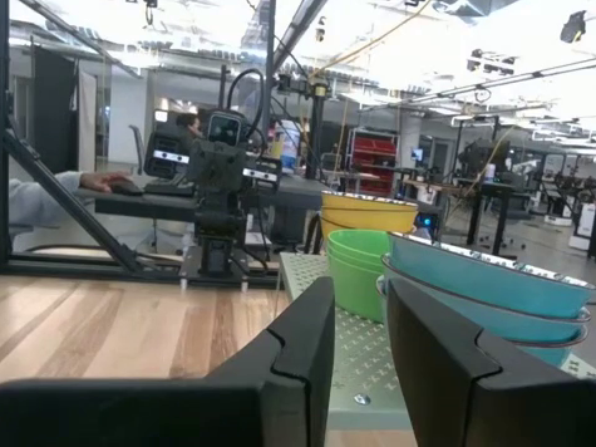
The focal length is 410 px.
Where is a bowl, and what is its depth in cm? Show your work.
Position in the image: (516, 285)
Opposite edges: (390, 252), (584, 304)
Size in pixels = sqrt((584 - 390)^2 + (304 - 252)^2) = 201 px
Physical size ≈ 10.6 cm
Depth = focal length * physical size / size in pixels = 410 * 10.6 / 201 = 21.6 cm
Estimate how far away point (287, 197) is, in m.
1.239
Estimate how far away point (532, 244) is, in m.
5.021
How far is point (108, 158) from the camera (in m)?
4.568
